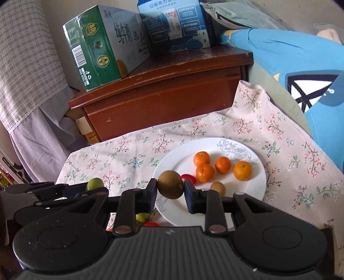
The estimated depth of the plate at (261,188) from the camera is 8.8 inches.
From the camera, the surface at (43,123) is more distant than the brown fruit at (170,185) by 13.4 inches.
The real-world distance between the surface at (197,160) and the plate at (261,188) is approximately 4.9 inches.
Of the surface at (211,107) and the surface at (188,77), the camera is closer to the surface at (188,77).
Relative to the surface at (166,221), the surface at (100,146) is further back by 8.6 inches.
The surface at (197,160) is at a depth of 11.5 inches.
